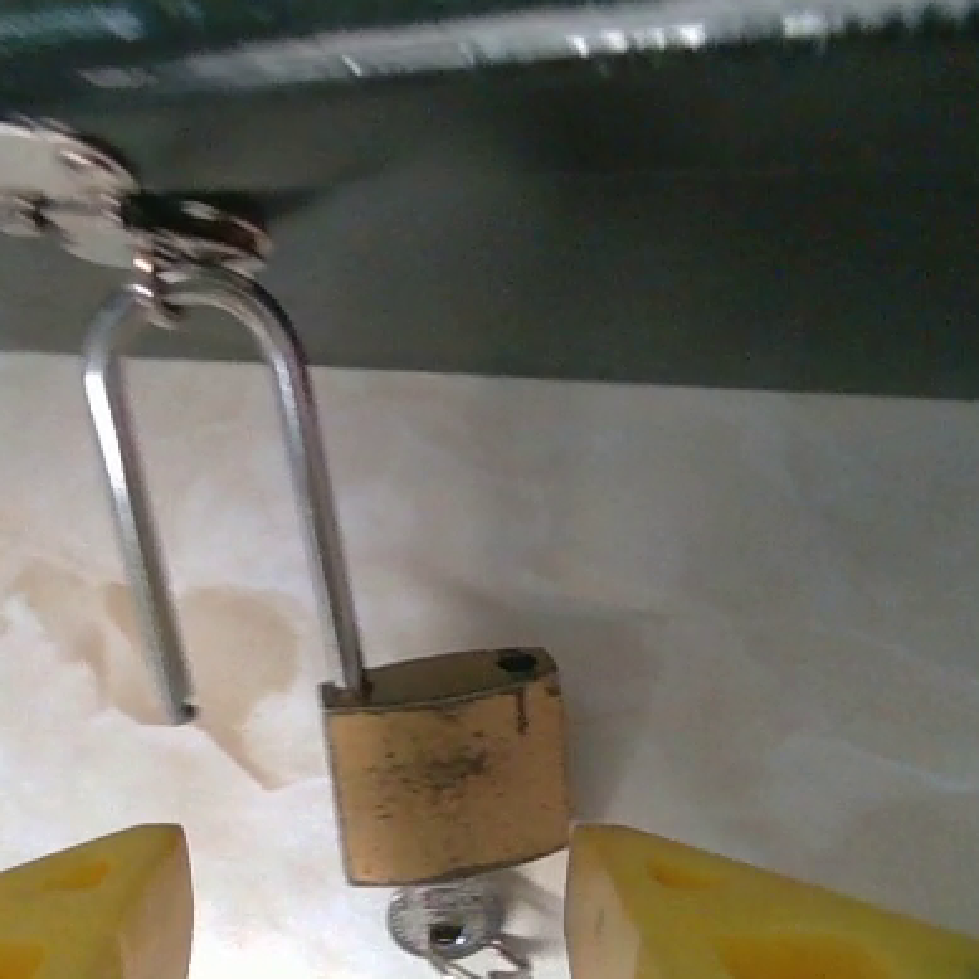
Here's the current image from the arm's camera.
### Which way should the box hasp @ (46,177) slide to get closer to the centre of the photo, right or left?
right

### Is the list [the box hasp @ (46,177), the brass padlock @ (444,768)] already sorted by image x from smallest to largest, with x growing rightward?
yes

